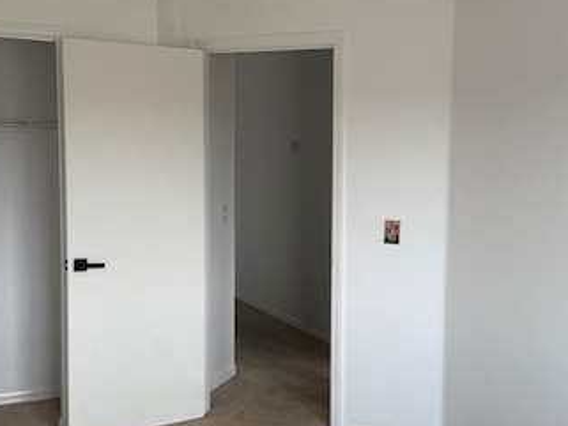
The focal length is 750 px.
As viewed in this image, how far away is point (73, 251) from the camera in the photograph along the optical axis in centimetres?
370

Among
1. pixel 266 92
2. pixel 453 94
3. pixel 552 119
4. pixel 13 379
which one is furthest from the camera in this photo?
pixel 266 92

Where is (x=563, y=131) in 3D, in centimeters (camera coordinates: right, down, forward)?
(111, -32, 299)

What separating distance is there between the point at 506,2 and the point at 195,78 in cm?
157

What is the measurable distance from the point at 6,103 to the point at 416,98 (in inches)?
88.8

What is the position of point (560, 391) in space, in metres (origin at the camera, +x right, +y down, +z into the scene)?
(1.12, 0.72, 3.04)

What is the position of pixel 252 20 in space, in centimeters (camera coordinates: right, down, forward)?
(-16, -100, 392)

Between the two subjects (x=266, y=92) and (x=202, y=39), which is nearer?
(x=202, y=39)

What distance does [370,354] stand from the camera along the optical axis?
12.7 feet

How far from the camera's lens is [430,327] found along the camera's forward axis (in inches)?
147

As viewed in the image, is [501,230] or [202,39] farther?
[202,39]

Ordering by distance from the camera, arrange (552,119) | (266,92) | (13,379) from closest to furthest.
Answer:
(552,119)
(13,379)
(266,92)

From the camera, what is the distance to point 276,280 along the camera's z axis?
6.53 meters

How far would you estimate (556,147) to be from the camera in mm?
3026

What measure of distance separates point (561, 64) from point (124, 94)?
2026mm

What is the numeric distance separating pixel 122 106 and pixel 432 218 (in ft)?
5.30

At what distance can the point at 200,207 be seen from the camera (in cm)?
400

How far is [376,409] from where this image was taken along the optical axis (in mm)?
3870

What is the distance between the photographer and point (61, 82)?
361 centimetres

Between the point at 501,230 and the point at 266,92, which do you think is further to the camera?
the point at 266,92

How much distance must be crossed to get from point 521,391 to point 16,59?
3.14 meters

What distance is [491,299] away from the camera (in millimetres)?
3392

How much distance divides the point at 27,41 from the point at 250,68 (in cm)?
274
